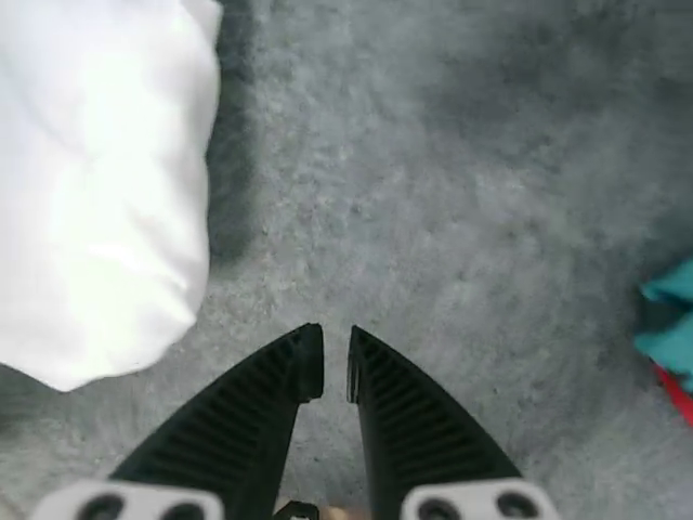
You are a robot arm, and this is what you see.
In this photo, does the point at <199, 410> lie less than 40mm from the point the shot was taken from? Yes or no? no
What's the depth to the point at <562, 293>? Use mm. 209mm
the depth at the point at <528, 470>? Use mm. 256mm
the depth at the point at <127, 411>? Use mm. 243mm
